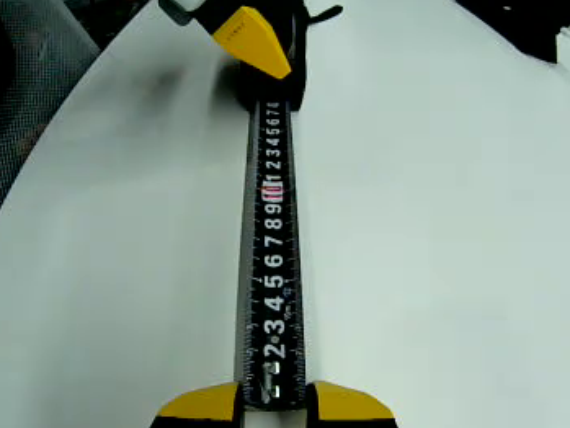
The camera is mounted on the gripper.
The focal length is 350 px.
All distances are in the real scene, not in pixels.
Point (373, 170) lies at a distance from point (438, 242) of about 0.06m.
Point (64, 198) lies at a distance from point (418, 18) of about 0.45m.
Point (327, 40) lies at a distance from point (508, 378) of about 0.33m.
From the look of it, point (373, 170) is 0.20m from the camera.
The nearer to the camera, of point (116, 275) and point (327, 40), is point (116, 275).
